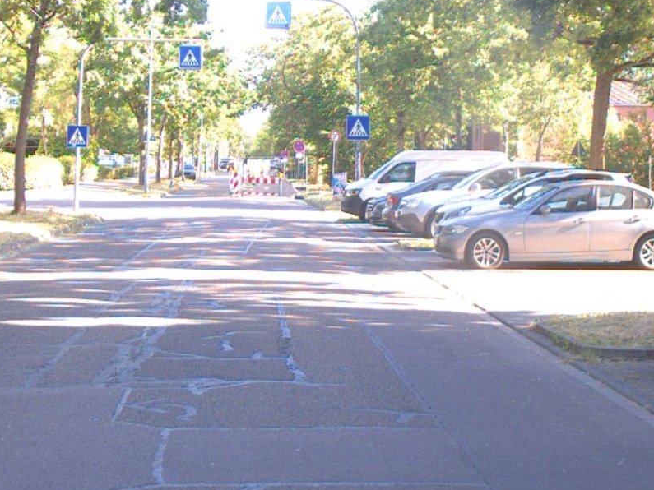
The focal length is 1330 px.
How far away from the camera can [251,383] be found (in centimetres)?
958

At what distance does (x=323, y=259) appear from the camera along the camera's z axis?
23.0m

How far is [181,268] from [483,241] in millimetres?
4950

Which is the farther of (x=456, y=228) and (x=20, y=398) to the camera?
(x=456, y=228)

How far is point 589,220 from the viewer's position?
21.9 meters

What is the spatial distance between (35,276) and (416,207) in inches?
468

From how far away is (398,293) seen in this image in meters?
17.1

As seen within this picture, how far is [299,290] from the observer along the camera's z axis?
17.0 m

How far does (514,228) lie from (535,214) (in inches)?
16.0

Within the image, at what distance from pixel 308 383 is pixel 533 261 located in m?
13.8

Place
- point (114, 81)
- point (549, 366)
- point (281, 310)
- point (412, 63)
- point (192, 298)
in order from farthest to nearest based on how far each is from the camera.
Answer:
point (114, 81)
point (412, 63)
point (192, 298)
point (281, 310)
point (549, 366)

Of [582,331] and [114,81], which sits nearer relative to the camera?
[582,331]

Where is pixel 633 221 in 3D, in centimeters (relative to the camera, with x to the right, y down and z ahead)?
(501, -37, 2187)

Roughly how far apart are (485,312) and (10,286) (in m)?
6.43

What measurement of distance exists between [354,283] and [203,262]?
13.8 ft

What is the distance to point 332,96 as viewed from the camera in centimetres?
7531

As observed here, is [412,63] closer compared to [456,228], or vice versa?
[456,228]

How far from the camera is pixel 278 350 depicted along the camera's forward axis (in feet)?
37.2

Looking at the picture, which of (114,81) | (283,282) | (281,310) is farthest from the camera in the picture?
(114,81)

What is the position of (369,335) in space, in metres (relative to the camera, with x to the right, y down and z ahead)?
(0.40, 0.82, 12.64)

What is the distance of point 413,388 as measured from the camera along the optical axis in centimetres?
953

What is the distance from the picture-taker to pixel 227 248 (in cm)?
2574

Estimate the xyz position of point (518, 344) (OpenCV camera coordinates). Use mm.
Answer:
(1781, 880, 12486)
